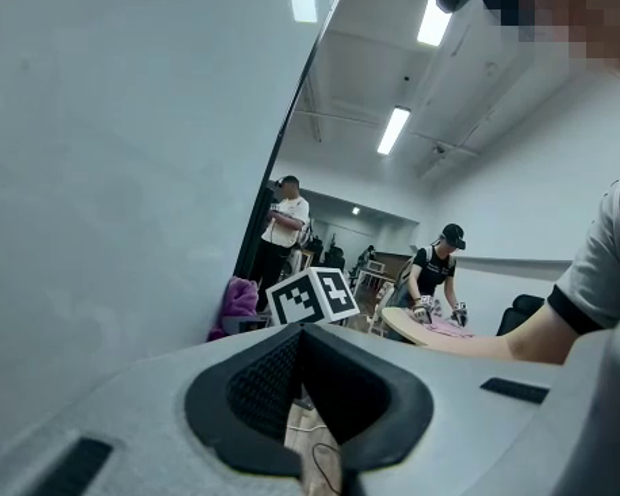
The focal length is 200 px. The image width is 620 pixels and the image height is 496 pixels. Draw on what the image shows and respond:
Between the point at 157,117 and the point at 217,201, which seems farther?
the point at 217,201

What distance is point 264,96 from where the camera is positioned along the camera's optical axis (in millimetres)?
223

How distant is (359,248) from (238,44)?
4.690 m

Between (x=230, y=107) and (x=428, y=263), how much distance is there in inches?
71.48

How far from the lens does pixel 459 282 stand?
8.679 ft

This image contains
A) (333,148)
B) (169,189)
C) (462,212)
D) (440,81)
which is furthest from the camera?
(333,148)

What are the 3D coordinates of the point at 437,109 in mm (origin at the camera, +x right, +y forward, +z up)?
(1832, 2213, 1878)

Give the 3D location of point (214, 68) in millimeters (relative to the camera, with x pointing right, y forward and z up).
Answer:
(-83, 127, 156)

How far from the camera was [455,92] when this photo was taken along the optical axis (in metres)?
1.818

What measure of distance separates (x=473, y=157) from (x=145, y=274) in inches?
158.16

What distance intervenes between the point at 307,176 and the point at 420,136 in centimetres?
244.0

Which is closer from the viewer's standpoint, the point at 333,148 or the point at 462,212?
the point at 462,212

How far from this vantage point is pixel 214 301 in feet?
0.931

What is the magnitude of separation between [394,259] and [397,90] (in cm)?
347.8

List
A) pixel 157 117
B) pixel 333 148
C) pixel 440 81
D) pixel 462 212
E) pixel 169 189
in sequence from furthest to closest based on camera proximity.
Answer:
pixel 333 148 → pixel 462 212 → pixel 440 81 → pixel 169 189 → pixel 157 117

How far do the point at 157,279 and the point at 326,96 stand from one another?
370.8 cm

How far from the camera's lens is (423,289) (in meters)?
1.686

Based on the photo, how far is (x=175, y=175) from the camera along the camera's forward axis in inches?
5.64

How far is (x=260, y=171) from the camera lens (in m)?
0.293

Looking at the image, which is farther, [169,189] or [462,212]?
[462,212]

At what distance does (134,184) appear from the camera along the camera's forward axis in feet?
0.358

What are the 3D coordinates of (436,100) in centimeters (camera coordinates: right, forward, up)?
(174.6, 208.9, 191.4)

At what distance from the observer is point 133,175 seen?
0.345 feet
